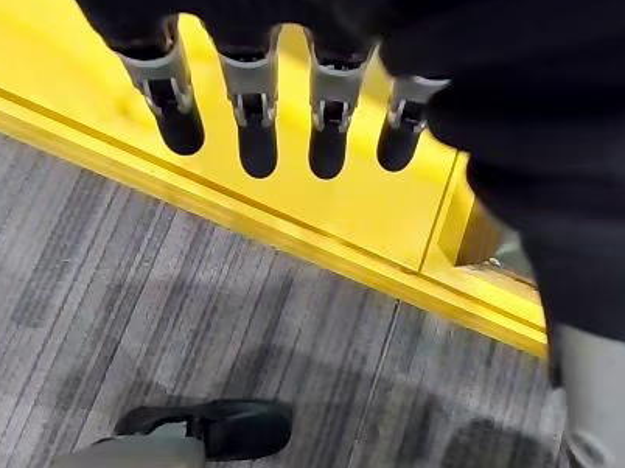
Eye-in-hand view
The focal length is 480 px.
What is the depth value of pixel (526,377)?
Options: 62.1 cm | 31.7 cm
62.1 cm
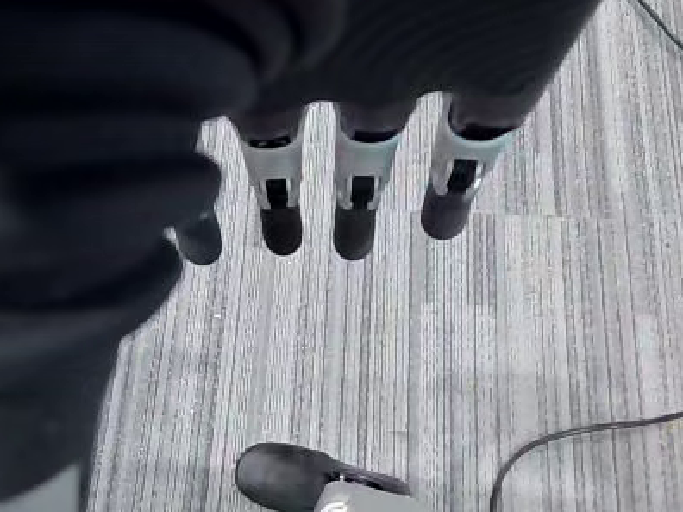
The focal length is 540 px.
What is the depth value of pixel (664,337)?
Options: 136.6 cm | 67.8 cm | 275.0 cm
67.8 cm
